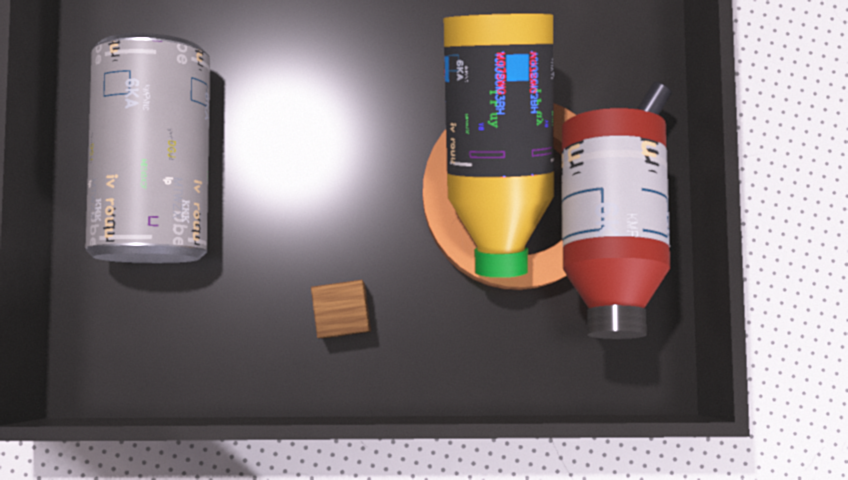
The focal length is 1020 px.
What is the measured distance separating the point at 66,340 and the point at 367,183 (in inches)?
7.93

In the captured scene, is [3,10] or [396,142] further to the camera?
[396,142]

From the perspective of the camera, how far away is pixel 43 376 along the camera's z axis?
60.2cm

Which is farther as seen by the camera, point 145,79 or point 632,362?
point 632,362

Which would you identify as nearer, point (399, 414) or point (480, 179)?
point (480, 179)

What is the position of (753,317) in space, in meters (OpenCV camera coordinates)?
(0.197, 0.046, 0.613)

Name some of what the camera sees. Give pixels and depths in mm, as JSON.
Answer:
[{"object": "block", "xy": [340, 309], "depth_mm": 581}]

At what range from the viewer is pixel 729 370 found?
1.775 ft

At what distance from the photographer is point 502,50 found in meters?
0.524

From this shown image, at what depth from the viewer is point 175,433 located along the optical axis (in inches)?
20.90

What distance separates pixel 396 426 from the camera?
53.1 cm

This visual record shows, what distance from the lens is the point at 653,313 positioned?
61.0cm

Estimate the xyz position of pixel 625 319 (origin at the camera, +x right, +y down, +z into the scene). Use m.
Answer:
(0.102, 0.040, 0.518)

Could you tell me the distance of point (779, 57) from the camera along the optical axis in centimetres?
63.1

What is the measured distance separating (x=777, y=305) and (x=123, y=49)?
1.332 ft

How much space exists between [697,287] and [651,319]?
0.033 m

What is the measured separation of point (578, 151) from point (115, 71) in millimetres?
255

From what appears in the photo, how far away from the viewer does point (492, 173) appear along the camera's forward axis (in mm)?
536
